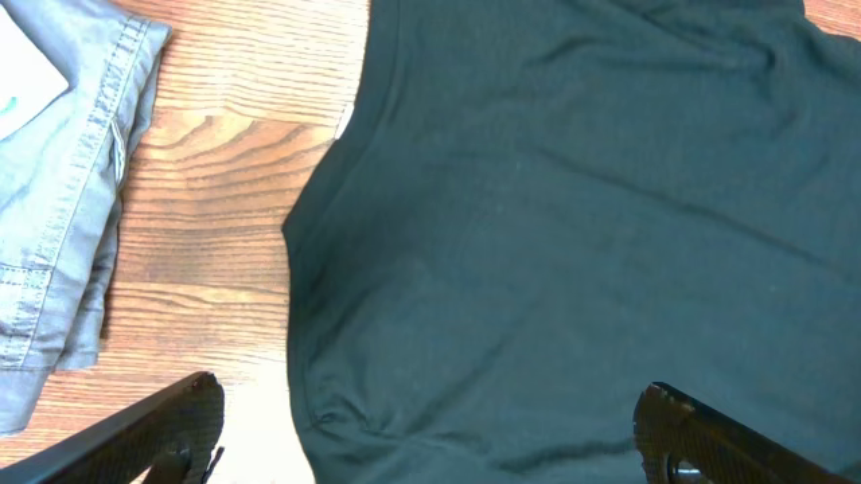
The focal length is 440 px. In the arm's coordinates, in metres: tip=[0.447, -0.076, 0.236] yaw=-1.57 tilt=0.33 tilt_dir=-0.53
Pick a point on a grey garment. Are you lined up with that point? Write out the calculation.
Grey garment: at (63, 155)
Where the gripper would land: (375, 232)
Gap right in the picture: about -0.175 m
Gap up in the picture: about 0.053 m
Picture right, in the arm's axes = (cos(yaw), sin(yaw)) = (cos(-1.57), sin(-1.57)) = (0.001, -1.000)
Picture up, in the arm's axes = (-sin(yaw), cos(yaw)) = (1.000, 0.001)
Move = gap right * picture right + gap up * picture up = -0.175 * (0.001, -1.000) + 0.053 * (1.000, 0.001) = (0.053, 0.175) m
Target = tip + move = (0.447, -0.076) + (0.053, 0.175) = (0.500, 0.099) m
Distance to move = sqrt(0.053^2 + 0.175^2) = 0.183 m
Lined up (within 0.02 m)? 0.183 >= 0.02, so no
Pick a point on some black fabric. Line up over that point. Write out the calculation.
Black fabric: at (572, 229)
Where the gripper would land: (375, 232)
Gap right in the picture: about 0.158 m
Gap up in the picture: about 0.001 m
Picture right, in the arm's axes = (cos(yaw), sin(yaw)) = (cos(-1.57), sin(-1.57)) = (0.001, -1.000)
Picture up, in the arm's axes = (-sin(yaw), cos(yaw)) = (1.000, 0.001)
Move = gap right * picture right + gap up * picture up = 0.158 * (0.001, -1.000) + 0.001 * (1.000, 0.001) = (0.001, -0.158) m
Target = tip + move = (0.447, -0.076) + (0.001, -0.158) = (0.448, -0.234) m
Distance to move = sqrt(0.001^2 + (-0.158)^2) = 0.158 m
Lined up before the move (within 0.02 m)? 0.158 >= 0.02, so no
